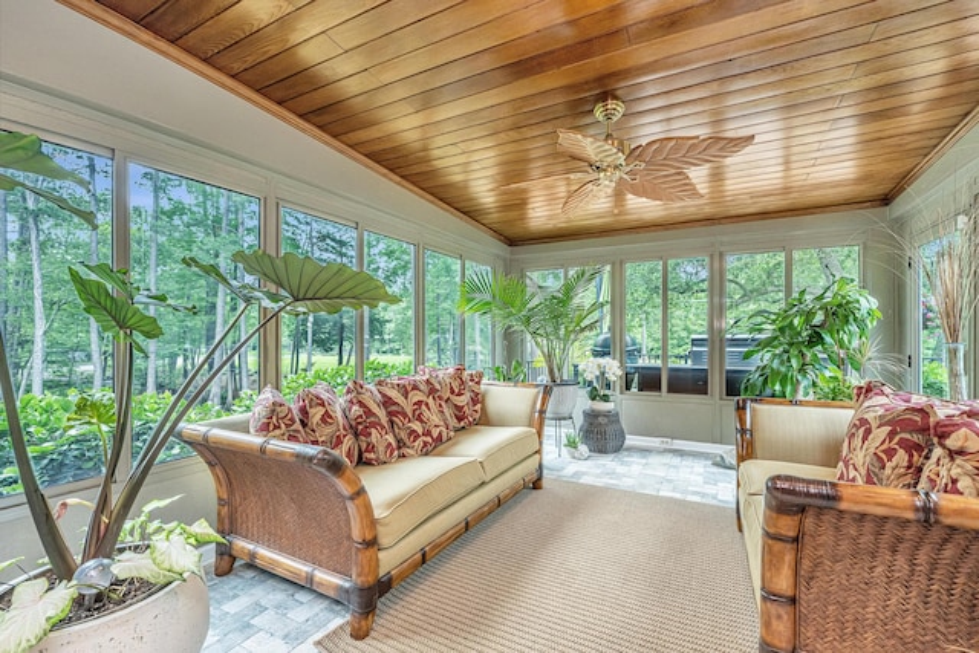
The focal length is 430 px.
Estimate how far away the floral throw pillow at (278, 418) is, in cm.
190.5
